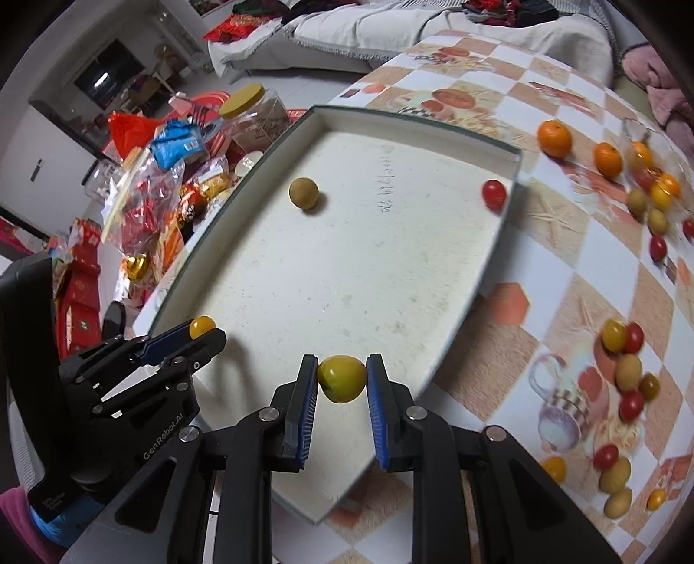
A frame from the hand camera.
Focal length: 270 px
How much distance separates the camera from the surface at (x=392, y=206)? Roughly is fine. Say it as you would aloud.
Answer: twenty centimetres
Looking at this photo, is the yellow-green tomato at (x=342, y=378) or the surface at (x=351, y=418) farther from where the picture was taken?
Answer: the surface at (x=351, y=418)
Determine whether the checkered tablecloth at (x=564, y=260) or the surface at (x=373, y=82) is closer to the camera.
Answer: the checkered tablecloth at (x=564, y=260)
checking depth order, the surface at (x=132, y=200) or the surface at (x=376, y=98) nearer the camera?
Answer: the surface at (x=376, y=98)
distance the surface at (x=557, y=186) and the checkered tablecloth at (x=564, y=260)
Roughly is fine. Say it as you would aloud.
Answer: seven centimetres
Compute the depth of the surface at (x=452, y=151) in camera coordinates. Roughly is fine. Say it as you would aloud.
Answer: nineteen centimetres
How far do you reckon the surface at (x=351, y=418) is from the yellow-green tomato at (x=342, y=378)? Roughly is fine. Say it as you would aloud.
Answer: six centimetres
